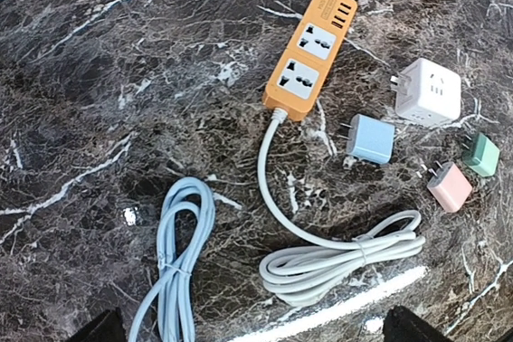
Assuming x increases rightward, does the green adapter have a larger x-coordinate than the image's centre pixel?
Yes.
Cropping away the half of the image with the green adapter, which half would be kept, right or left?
Left.
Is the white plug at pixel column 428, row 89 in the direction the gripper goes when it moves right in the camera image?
Yes.
